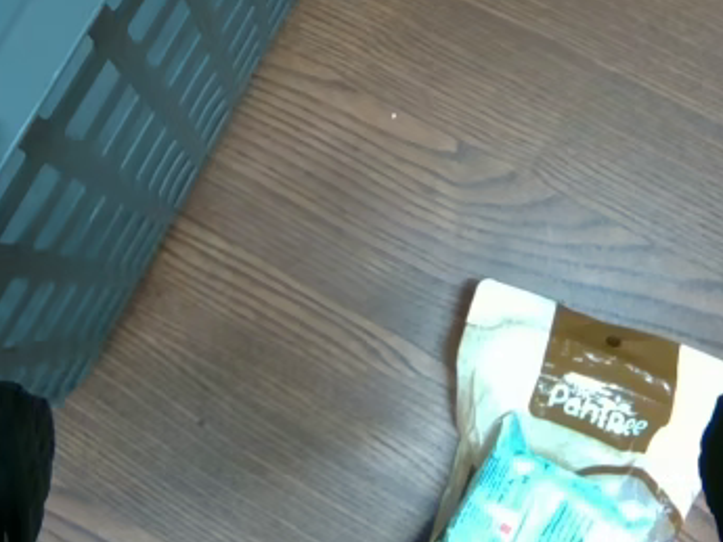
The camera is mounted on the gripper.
Operator: Straight-line distance, gripper fingertips to the beige snack pouch at 606,392, in centimetres?
Robot: Straight-line range from the fingertips to the beige snack pouch at 606,392: 29.8 cm.
